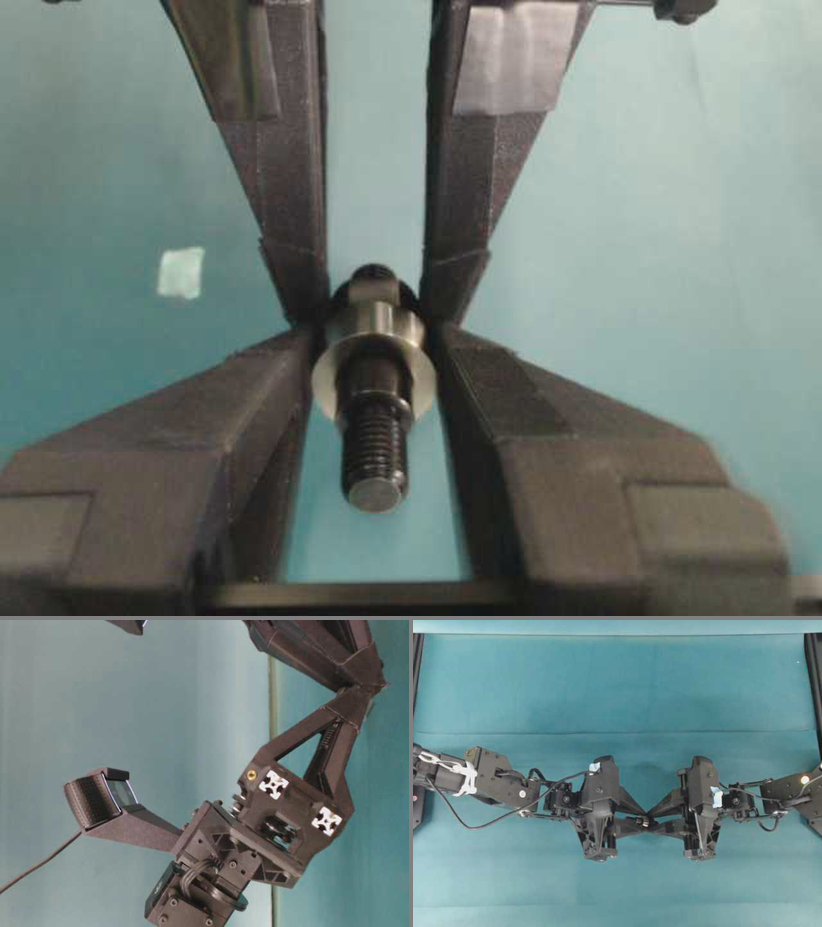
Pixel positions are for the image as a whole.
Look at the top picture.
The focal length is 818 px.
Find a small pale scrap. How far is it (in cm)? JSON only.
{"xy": [180, 272], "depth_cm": 24.4}
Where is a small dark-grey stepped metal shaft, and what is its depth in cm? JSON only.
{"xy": [375, 449], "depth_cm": 13.7}
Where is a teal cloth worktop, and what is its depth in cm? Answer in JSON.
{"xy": [667, 231], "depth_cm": 28.3}
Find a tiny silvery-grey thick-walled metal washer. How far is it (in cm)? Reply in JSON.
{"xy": [375, 324], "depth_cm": 15.7}
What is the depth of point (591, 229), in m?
0.277
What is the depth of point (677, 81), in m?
0.314
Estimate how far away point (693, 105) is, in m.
0.311
